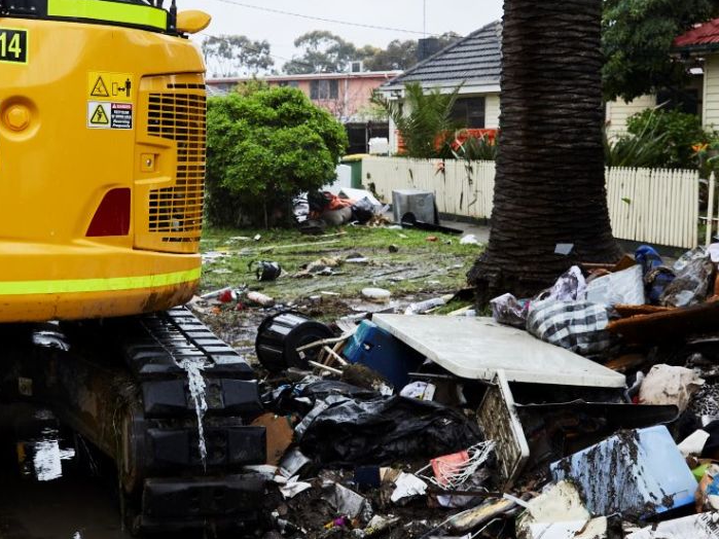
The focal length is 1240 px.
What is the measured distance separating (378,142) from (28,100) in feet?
103

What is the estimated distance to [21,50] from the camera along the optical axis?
4995 mm

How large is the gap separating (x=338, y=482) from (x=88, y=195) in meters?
1.95

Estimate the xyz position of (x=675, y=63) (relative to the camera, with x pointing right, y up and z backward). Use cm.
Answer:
(620, 409, -2536)

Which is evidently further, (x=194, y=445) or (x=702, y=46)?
(x=702, y=46)

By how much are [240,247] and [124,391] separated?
11.9m

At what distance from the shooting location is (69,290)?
5183 mm

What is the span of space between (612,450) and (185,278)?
2019mm

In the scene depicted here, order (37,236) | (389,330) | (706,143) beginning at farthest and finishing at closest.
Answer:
(706,143) > (389,330) > (37,236)

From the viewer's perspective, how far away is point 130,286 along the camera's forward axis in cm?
539

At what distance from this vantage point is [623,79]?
2548 centimetres

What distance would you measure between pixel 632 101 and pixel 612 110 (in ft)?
6.75

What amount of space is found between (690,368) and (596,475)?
183 centimetres

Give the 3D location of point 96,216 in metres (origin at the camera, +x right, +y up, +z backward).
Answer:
(-1.13, 0.23, -5.23)

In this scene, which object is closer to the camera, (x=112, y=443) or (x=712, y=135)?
(x=112, y=443)

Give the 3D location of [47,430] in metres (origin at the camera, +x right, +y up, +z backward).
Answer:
(-1.94, -1.00, -7.58)

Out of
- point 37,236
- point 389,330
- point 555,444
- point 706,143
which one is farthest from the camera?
point 706,143

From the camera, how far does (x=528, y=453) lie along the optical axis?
19.0 ft

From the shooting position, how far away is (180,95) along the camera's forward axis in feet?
18.1

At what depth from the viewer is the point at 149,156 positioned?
17.7 ft

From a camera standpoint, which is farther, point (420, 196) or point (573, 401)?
point (420, 196)

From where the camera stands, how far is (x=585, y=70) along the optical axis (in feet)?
30.8

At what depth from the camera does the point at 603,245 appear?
9.48m
